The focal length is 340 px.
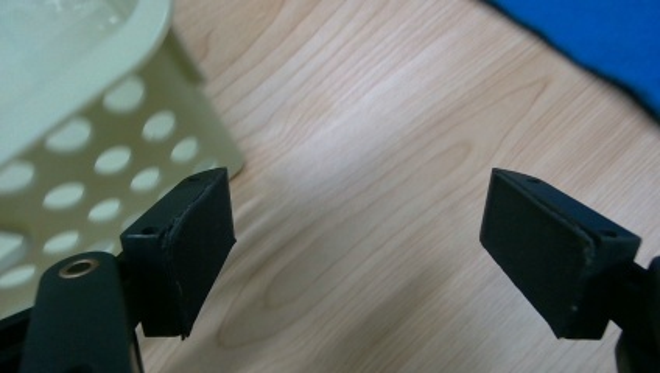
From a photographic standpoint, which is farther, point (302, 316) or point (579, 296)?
point (302, 316)

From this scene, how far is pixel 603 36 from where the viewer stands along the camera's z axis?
15.5 centimetres

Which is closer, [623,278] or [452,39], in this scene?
[623,278]

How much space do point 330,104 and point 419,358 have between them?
109 millimetres

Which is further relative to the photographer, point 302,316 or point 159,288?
point 302,316

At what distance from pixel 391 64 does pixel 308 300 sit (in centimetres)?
11.3

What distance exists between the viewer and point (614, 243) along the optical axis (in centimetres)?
6.4

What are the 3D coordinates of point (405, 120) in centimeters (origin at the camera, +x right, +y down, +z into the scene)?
(3.3, -2.9, 14.9)

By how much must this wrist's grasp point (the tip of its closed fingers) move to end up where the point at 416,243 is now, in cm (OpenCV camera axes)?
(2.4, 1.4, 1.8)

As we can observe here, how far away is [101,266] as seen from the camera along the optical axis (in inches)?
2.60

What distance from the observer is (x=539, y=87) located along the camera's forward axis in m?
0.149

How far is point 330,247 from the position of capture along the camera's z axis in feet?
0.438

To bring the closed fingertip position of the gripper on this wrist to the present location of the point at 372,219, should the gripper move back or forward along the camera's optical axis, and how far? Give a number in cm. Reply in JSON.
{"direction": "forward", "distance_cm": 2.2}

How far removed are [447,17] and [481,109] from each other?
5.4 cm

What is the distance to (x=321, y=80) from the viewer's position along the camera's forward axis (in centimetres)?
16.1

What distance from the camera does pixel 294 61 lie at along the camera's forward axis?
0.165 meters

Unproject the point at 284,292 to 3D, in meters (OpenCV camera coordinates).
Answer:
(-0.018, 0.041, 0.130)

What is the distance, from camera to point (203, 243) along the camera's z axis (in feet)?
0.273

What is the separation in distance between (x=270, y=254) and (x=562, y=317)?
9.7 centimetres

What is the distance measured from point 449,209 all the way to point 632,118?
0.088m

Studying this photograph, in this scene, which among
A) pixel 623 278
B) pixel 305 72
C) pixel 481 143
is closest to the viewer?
pixel 623 278

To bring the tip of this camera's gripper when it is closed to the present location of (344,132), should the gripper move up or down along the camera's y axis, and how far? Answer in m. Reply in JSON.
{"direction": "up", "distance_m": 0.031}

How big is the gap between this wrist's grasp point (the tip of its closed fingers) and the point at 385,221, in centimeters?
2.6

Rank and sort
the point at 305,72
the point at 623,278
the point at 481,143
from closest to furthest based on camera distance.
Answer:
the point at 623,278 → the point at 481,143 → the point at 305,72

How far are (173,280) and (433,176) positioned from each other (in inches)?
4.13

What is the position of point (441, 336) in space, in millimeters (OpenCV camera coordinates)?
(39, 53, 119)

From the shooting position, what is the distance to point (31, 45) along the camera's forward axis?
0.602 feet
